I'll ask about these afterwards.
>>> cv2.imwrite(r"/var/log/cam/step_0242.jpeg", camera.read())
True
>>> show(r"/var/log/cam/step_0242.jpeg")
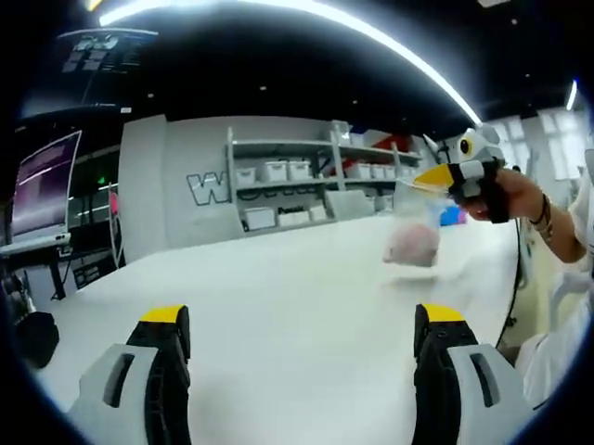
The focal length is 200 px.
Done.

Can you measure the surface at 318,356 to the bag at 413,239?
Just about 16.1 cm.
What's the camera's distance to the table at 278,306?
I'd say 23.5 cm.
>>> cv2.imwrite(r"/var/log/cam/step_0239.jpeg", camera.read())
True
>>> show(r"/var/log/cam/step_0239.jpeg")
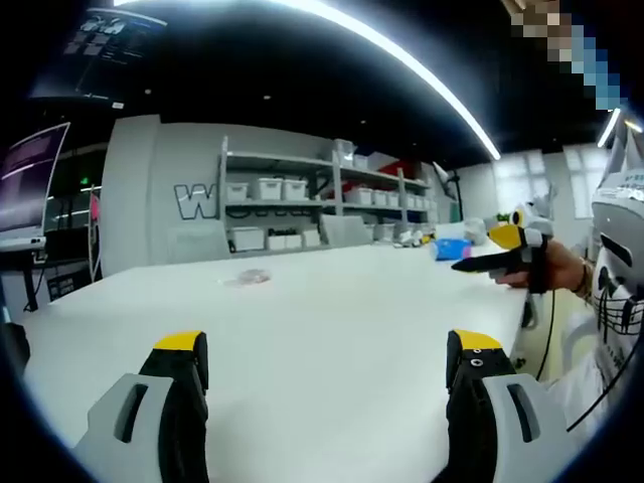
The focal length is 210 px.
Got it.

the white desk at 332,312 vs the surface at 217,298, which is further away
The surface at 217,298 sits farther back.
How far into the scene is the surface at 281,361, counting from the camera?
Estimated at 16.8 cm.
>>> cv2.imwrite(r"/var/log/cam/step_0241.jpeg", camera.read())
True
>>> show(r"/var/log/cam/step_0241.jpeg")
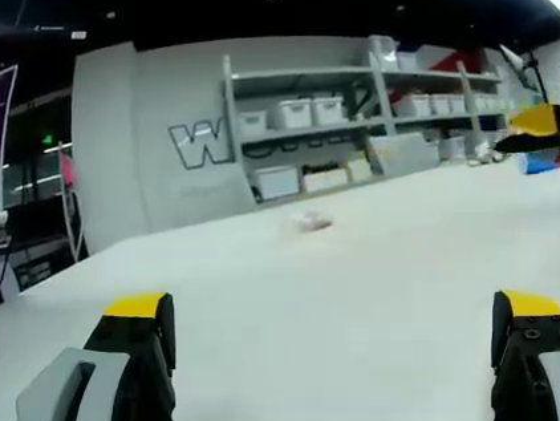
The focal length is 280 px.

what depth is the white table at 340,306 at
It's roughly 21.3 cm from the lens.
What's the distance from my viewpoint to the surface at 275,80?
Around 239.2 cm.
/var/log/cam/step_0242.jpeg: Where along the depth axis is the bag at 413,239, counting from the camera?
Depth: 20.1 cm.
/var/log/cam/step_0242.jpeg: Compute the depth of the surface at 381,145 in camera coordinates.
It's roughly 371.6 cm from the lens.
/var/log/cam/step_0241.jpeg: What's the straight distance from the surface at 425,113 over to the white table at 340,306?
Somewhere around 308.8 cm.
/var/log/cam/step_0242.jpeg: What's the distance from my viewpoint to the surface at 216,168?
It's 255.5 cm away.
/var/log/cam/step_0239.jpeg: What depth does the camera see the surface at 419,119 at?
It's 303.8 cm away.
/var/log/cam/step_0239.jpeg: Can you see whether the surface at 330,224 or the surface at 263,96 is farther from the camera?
the surface at 263,96
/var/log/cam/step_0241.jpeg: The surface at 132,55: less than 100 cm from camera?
No
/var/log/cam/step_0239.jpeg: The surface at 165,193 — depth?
That's 203.5 cm.
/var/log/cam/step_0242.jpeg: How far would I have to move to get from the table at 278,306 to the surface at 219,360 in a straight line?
Approximately 11.5 cm.
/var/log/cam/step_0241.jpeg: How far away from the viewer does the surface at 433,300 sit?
I'd say 17.2 cm.
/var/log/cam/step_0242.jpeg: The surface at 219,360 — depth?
Roughly 12.9 cm.
